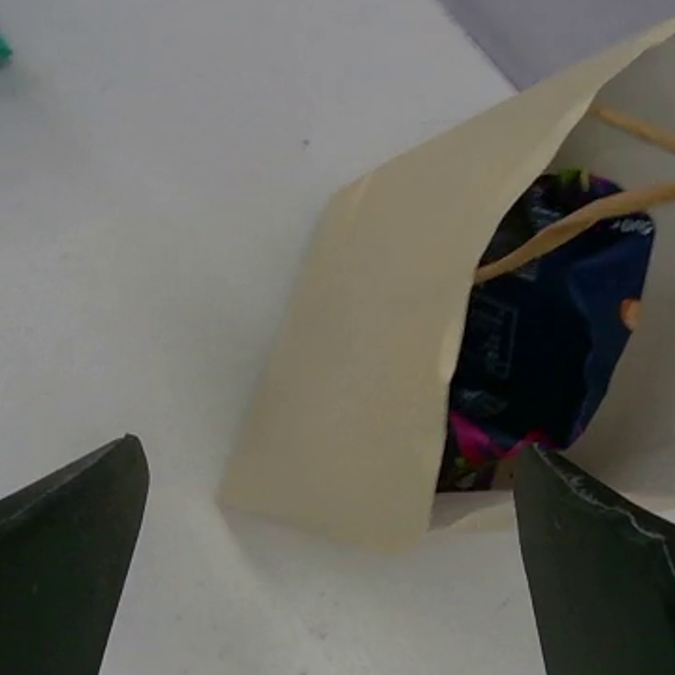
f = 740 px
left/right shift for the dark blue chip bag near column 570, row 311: 9.0 cm right
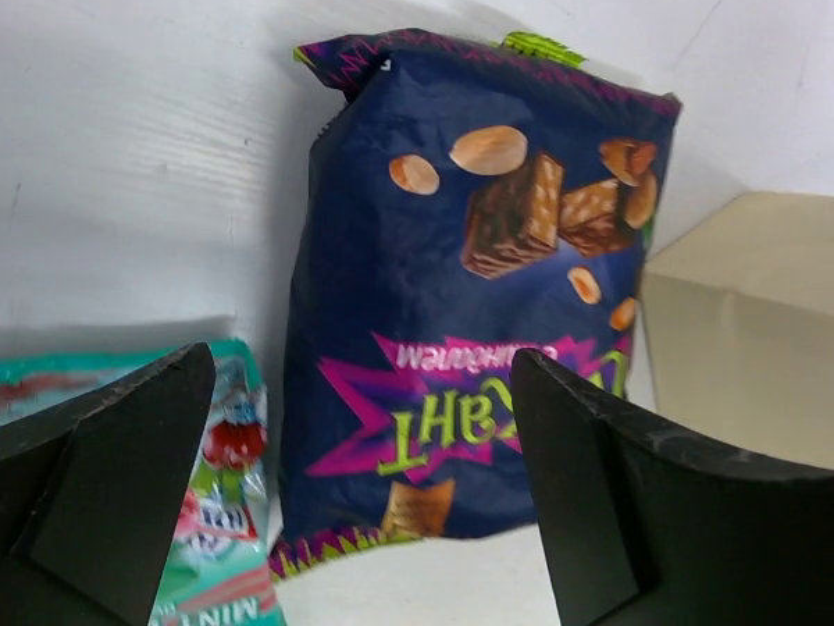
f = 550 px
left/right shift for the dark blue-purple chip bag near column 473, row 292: 3.8 cm right
